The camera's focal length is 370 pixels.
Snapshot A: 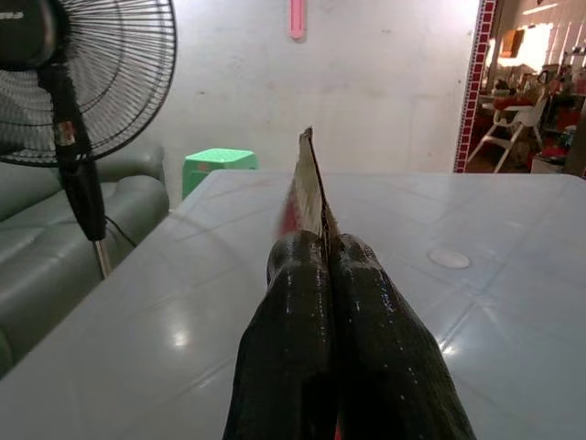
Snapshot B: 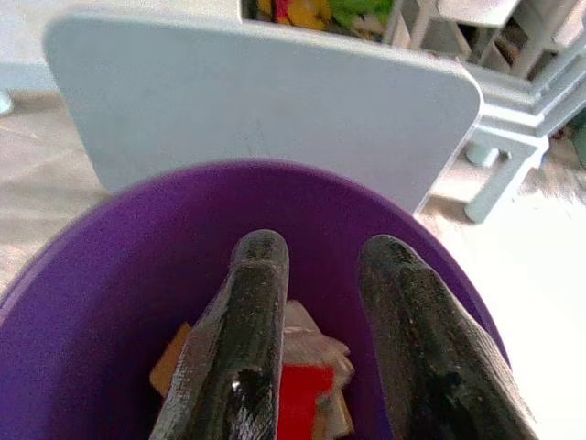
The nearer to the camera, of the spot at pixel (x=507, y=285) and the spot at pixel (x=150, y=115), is the spot at pixel (x=150, y=115).
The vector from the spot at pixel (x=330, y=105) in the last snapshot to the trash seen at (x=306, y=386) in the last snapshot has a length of 28.1 cm.
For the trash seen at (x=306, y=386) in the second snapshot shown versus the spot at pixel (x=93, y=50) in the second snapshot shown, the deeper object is the trash seen at (x=306, y=386) in the second snapshot shown.
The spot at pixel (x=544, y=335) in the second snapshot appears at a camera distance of 86.4 cm.
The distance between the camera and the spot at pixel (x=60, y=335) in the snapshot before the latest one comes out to 29.9 cm.
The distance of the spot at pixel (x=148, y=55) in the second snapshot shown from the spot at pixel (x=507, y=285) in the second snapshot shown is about 95.3 cm.
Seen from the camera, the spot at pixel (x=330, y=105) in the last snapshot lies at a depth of 32.9 cm.
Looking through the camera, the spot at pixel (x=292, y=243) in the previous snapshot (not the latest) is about 8.7 cm away.
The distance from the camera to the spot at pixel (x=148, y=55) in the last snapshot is 30.0 cm.
